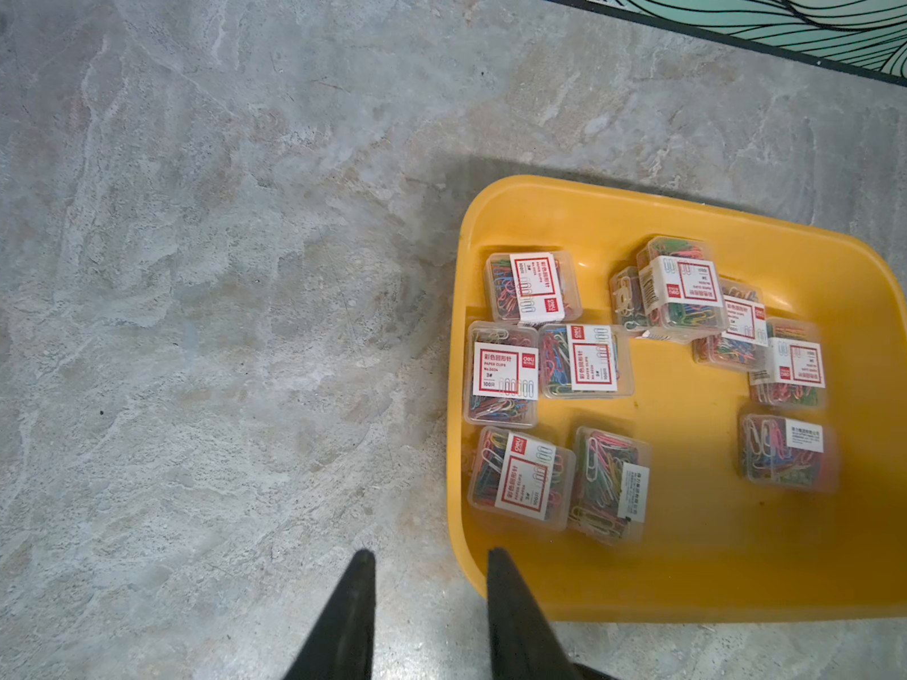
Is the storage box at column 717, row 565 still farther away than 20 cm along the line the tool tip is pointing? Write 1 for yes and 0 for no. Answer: 0
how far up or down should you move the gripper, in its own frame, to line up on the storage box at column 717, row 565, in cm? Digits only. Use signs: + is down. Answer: 17.7
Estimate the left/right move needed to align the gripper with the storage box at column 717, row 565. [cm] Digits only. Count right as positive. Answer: 21.5
